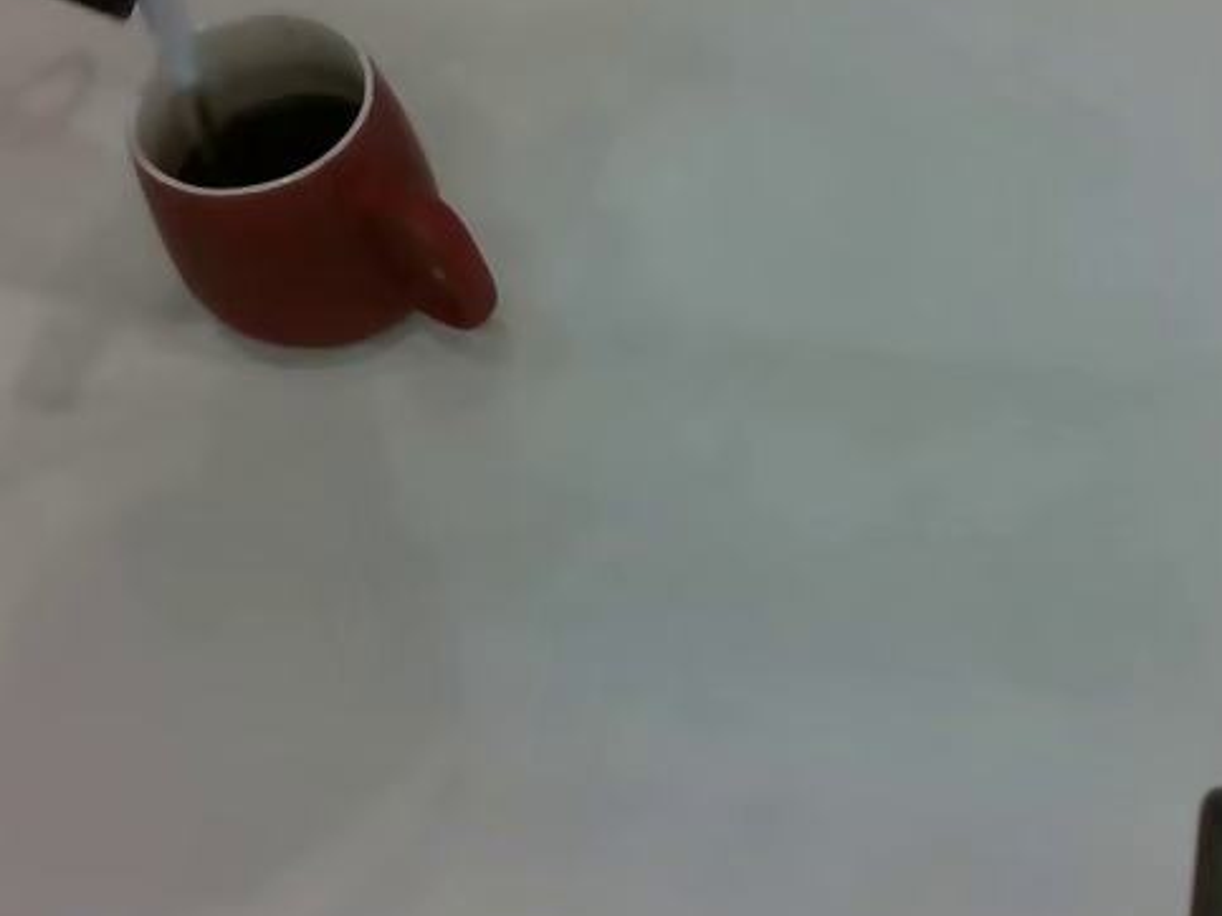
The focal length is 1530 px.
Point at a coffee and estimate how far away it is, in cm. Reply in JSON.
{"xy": [266, 142], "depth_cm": 56.1}
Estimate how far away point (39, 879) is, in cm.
48.5
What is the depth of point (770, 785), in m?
0.501
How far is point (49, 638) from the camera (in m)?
0.524
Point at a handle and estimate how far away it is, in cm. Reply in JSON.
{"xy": [431, 246], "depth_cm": 53.4}
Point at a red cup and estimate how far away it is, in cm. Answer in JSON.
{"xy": [322, 256], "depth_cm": 53.2}
